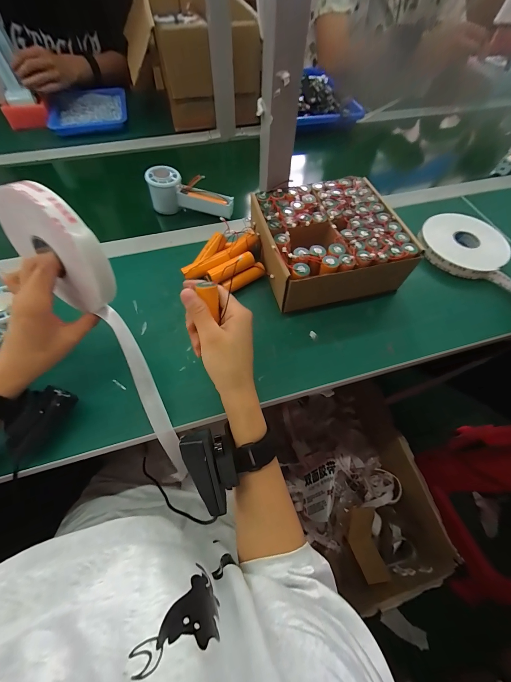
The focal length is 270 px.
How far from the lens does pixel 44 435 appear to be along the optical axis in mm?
297

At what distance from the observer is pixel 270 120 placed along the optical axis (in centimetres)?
34.3

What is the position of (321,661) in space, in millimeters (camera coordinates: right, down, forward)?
(34, 167, 139)

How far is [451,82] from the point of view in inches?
28.40

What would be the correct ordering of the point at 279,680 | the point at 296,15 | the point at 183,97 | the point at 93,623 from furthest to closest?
the point at 183,97, the point at 296,15, the point at 93,623, the point at 279,680

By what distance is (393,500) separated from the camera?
68.2 centimetres

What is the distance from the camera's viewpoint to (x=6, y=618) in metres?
0.156

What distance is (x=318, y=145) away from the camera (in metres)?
0.690

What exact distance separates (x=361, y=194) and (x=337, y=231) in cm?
9.6

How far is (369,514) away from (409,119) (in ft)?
3.570

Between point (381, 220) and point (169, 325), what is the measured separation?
1.095 ft

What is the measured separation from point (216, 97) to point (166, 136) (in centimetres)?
14.3

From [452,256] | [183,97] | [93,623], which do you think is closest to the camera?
[93,623]

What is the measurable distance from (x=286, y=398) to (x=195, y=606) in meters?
0.201

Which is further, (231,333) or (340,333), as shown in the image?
(340,333)

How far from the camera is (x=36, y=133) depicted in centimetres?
62.1

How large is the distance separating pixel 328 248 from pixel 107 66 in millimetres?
907

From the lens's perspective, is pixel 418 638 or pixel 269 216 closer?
pixel 269 216

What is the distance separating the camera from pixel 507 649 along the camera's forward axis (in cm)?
68.4

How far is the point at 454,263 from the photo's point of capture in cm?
42.1

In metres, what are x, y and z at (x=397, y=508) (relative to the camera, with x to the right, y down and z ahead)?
(0.370, 0.437, 0.695)

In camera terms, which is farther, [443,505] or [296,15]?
[443,505]

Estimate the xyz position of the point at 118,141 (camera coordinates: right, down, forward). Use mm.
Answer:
(-318, -463, 621)
